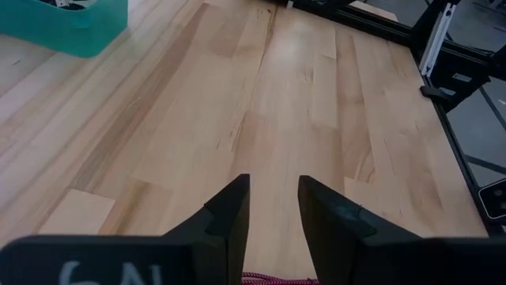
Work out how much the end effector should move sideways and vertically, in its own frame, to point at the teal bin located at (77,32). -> Go 8.8 in to the left and 3.1 in up.
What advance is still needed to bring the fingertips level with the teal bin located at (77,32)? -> Roughly 9.2 in ahead of the tips.
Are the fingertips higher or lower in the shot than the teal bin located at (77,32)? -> The fingertips are lower in the shot.
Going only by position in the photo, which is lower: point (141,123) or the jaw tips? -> The jaw tips are lower in the photo.
